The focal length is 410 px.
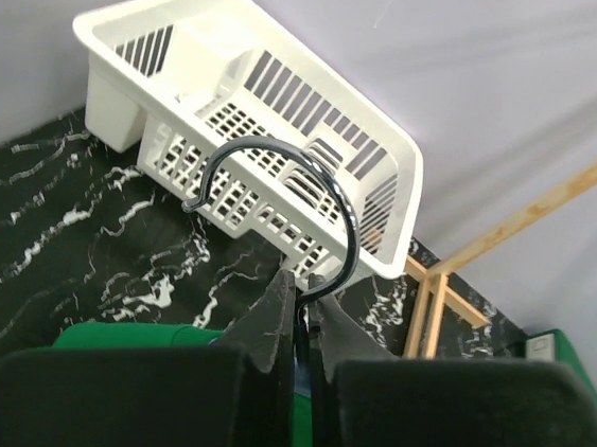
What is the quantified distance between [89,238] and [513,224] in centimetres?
55.0

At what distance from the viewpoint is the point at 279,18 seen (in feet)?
2.115

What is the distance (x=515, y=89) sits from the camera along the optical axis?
574 millimetres

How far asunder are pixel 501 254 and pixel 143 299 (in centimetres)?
60.5

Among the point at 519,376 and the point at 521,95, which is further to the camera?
the point at 521,95

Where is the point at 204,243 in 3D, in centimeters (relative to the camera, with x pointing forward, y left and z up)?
(52.0, 11.8, -2.5)

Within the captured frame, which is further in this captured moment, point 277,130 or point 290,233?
point 277,130

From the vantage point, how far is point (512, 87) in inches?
22.59

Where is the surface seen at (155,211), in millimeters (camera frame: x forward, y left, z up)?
(509, 174, 15)

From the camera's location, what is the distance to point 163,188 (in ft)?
1.754

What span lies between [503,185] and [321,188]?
11.57 inches

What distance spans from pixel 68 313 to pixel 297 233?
24.8 cm

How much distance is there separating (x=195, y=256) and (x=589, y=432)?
0.496 m

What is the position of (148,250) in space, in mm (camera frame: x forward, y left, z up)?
(475, 170, -31)

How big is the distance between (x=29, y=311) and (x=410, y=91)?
564 mm

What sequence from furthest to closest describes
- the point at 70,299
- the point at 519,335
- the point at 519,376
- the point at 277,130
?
the point at 519,335
the point at 277,130
the point at 70,299
the point at 519,376

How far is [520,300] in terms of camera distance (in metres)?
0.771

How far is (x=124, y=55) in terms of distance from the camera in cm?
49.9

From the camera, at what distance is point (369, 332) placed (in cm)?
9.5

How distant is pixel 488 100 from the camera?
0.596 metres

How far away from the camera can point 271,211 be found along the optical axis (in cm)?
50.8

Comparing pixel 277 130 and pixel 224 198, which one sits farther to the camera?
pixel 277 130

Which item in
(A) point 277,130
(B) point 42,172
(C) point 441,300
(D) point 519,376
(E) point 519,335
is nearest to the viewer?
(D) point 519,376
